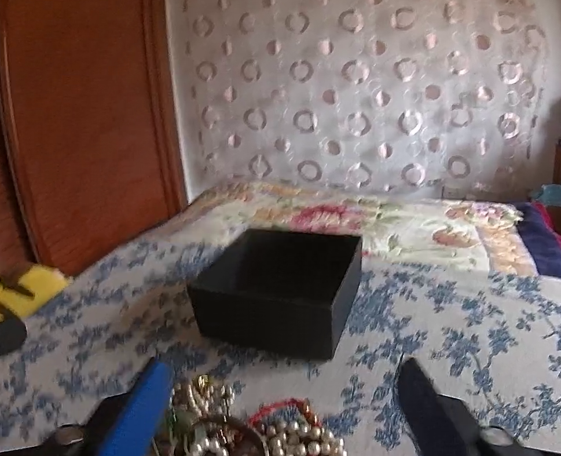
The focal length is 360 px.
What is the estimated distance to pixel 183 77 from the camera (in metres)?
2.25

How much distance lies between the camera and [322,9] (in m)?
1.85

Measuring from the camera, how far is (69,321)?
13.83 inches

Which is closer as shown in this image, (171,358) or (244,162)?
(171,358)

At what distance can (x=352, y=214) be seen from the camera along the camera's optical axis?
1335mm

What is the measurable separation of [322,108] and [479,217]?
1214mm

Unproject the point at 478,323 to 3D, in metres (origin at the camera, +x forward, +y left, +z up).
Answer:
(0.291, -0.187, -0.085)

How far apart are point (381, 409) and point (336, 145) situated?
6.742 feet

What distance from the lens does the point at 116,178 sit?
1179mm

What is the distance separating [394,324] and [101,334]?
294 mm

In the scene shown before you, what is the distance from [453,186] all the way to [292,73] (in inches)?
46.95

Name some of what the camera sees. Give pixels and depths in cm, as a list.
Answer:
- jewelry (250, 452): 19.0 cm

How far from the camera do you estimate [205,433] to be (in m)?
0.19

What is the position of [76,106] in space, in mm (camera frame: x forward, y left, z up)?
(959, 644, 406)

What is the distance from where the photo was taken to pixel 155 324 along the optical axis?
33.9 cm

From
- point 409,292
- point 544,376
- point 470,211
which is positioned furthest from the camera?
point 470,211

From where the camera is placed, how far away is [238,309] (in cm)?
28.2

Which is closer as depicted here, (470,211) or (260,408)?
(260,408)
